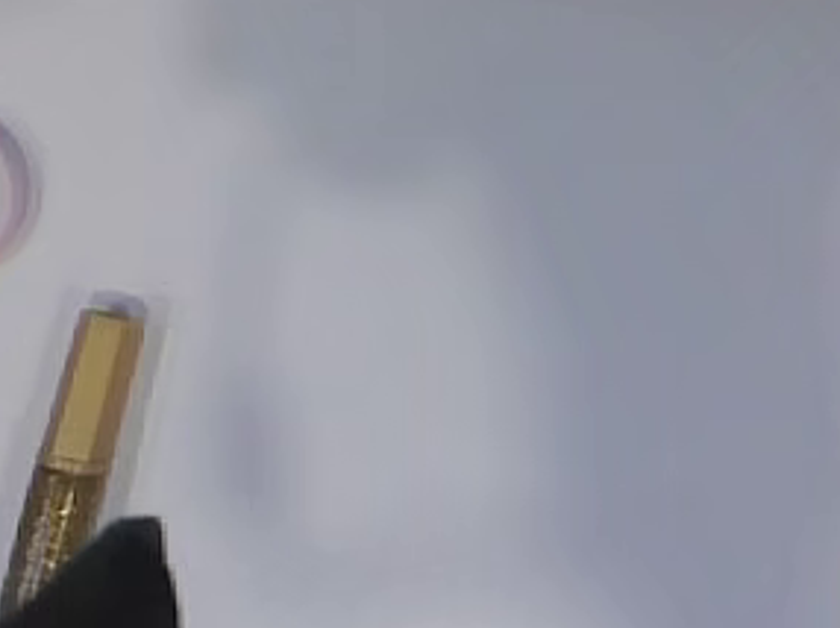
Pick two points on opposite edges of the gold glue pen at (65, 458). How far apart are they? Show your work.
Physical size ≈ 1.5 cm
Opposite edges: (39, 451), (113, 471)
Size in the image = √((113 − 39)² + (471 − 451)²) = 77 px
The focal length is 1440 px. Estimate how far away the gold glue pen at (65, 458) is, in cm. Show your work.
Distance = focal length × physical size ÷ size in the image = 1440 × 1.5 ÷ 77 = 28.1 cm
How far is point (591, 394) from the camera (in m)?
0.31
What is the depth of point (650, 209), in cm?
30.7
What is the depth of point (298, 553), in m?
0.30
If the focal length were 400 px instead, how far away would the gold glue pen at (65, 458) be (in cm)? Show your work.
Distance = focal length × physical size ÷ size in the image = 400 × 1.5 ÷ 77 = 7.8 cm
